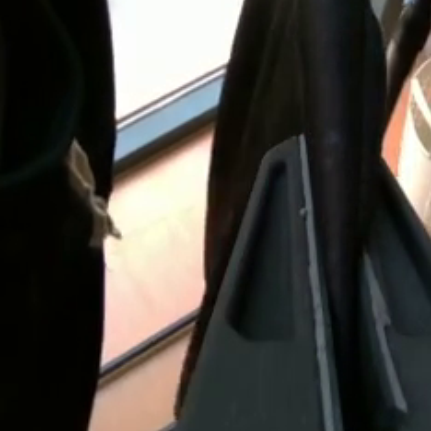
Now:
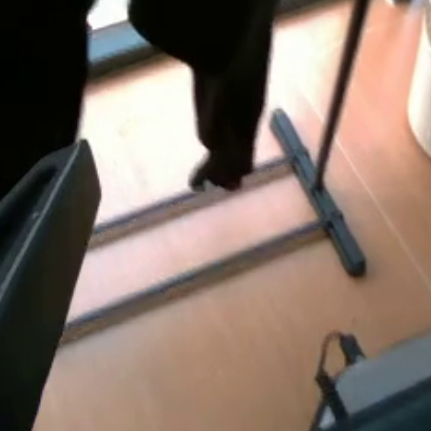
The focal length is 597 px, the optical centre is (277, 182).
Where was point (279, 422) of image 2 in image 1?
out of view
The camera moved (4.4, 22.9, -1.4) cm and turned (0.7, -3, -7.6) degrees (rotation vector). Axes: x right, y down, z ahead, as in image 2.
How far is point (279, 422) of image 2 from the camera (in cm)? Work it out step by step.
In image 1: out of view, so can't triangulate
Estimated depth ≈ 103.8 cm
